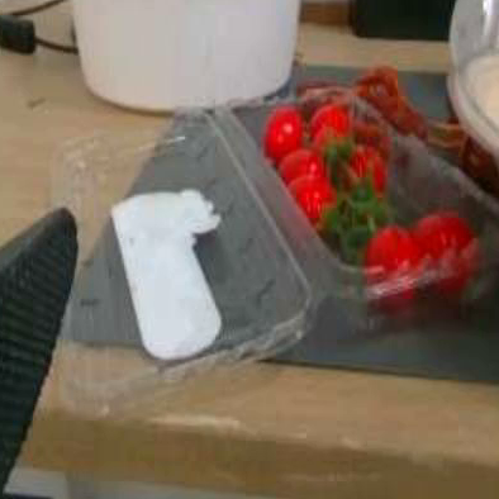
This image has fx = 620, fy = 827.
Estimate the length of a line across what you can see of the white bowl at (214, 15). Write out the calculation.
True span ≈ 18.5 cm
Opposite edges: (76, 29), (299, 8)
Span in the image = √((299 − 76)² + (29 − 8)²) = 224 px
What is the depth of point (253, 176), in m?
0.333
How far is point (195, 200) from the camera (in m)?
0.353
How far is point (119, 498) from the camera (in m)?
1.102
